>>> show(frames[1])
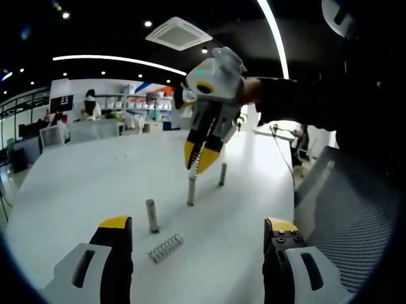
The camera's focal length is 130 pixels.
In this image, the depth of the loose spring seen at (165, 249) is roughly 0.15 meters.
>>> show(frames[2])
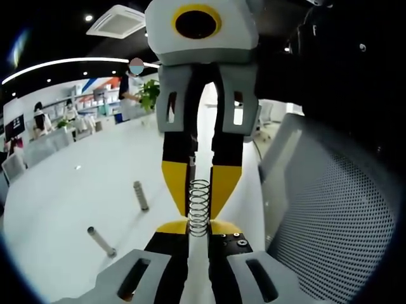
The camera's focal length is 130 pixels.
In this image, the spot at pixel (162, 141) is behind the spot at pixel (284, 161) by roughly 0.30 meters.
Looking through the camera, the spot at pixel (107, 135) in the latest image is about 0.75 meters away.
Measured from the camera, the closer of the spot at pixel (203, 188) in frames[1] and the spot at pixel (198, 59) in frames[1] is the spot at pixel (203, 188) in frames[1].
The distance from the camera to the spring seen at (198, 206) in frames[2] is 0.10 meters.
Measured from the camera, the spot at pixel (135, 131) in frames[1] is 2.65 meters away.
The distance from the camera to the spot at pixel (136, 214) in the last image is 0.20 meters.
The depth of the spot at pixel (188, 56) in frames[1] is 3.06 meters.
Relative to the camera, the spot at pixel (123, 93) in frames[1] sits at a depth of 3.78 meters.
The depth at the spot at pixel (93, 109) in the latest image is 2.95 meters.
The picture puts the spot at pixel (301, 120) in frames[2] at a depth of 0.22 meters.
